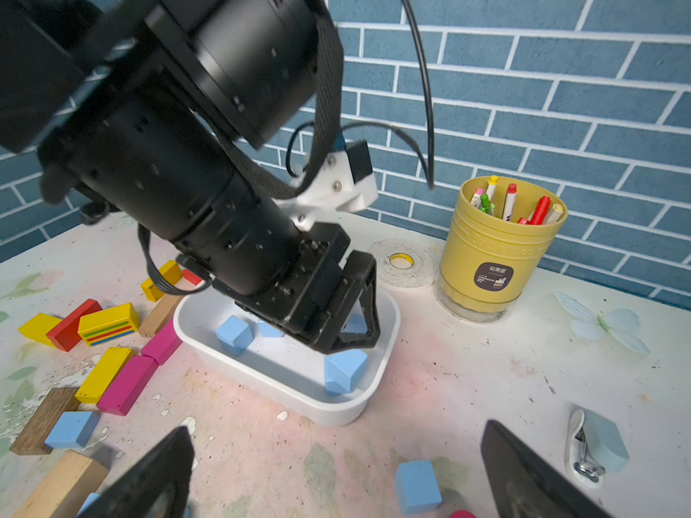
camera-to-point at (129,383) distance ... 31.2 centimetres.
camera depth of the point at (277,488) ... 26.2 centimetres.
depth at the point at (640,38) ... 36.1 centimetres.
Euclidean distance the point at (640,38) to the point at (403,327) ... 41.9 centimetres.
